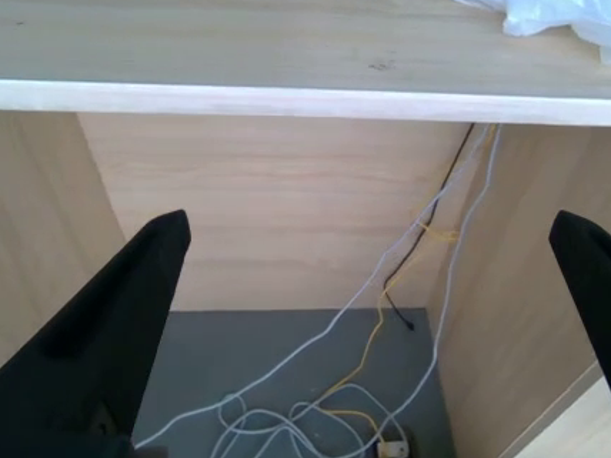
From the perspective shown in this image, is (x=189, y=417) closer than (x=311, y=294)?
Yes

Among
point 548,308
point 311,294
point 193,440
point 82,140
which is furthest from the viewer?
point 311,294

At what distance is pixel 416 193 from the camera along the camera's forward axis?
990 mm

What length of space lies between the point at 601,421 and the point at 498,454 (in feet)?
0.740

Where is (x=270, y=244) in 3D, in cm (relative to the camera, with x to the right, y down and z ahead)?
(-8.0, 3.9, 110.0)

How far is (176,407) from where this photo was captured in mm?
1103

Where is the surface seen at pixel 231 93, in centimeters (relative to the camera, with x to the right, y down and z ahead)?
(-4.4, -8.1, 28.8)

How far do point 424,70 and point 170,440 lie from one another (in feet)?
3.387

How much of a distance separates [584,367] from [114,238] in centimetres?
90.0

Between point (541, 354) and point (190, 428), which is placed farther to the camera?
point (190, 428)

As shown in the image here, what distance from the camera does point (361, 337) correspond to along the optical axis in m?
1.213

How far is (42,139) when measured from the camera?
0.748 m

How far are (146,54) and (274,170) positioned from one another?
649mm

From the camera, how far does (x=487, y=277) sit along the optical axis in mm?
888

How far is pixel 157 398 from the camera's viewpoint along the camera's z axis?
1.116m

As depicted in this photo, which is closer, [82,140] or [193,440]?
[82,140]

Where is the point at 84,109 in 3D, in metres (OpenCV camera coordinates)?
(-0.133, -0.072, 0.296)

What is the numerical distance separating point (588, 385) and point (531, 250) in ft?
0.735

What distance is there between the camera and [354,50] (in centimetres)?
30.8

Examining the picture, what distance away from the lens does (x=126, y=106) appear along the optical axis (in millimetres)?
294

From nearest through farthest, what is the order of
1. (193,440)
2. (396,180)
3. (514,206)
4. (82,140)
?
(514,206) < (82,140) < (396,180) < (193,440)

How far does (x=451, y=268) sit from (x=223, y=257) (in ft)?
1.762

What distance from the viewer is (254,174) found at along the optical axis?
3.120 ft
